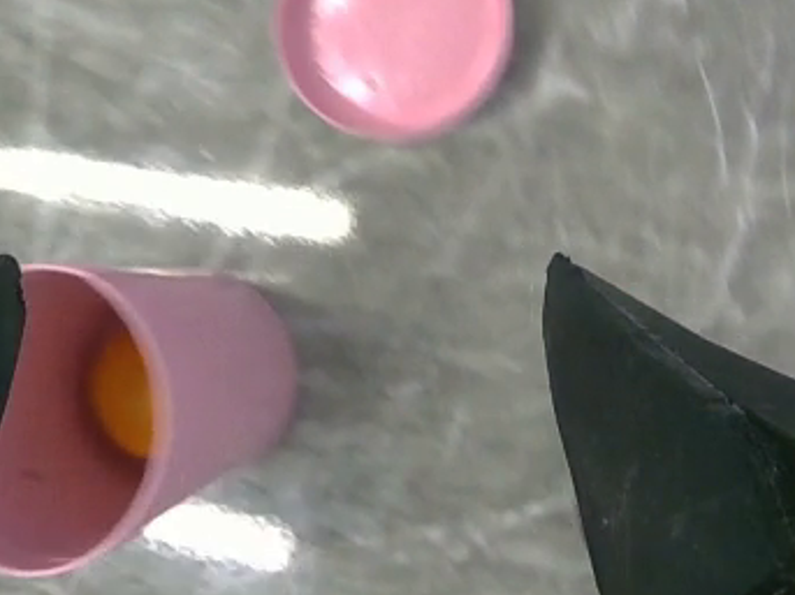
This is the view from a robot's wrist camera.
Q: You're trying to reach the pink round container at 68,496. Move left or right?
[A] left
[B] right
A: A
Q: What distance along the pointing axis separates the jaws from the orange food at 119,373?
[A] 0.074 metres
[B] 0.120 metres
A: B
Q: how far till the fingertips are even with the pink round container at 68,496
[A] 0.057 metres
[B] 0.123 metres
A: A
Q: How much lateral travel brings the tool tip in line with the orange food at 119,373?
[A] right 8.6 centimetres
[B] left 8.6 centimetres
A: B
